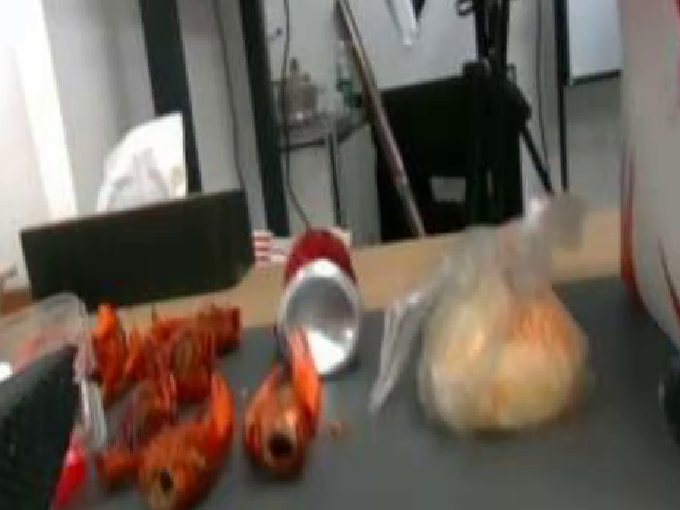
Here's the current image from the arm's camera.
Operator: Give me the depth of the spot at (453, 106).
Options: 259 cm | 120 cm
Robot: 259 cm
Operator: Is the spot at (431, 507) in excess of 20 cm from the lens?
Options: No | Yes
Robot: Yes
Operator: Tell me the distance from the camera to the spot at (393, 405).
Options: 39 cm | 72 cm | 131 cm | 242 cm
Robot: 39 cm
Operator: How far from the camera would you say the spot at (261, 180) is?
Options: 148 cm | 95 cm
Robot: 148 cm
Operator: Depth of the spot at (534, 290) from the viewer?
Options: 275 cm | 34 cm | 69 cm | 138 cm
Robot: 34 cm
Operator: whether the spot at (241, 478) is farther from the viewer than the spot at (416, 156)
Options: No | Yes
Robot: No
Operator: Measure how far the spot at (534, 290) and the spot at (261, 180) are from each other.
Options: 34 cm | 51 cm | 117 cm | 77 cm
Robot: 117 cm
